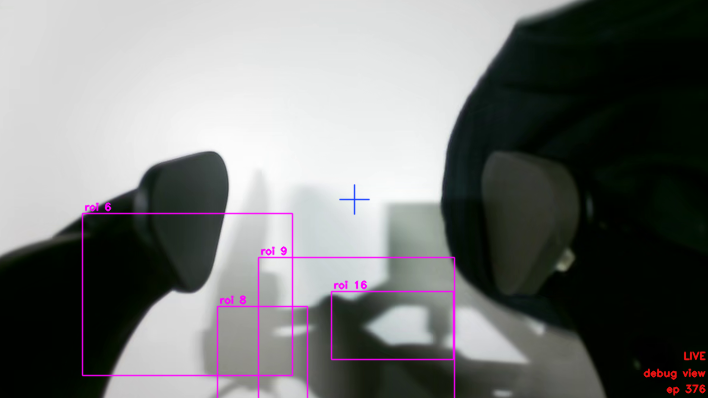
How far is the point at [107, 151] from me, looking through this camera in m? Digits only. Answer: 0.16
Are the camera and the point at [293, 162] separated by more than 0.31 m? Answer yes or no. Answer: no
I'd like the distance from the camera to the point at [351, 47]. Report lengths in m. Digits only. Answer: 0.15
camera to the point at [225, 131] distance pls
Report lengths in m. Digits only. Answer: 0.16
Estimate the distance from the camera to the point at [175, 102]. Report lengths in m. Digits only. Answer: 0.16
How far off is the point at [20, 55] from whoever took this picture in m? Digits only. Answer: 0.17
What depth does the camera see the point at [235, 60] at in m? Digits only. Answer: 0.16
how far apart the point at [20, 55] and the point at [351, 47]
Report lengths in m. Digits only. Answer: 0.17
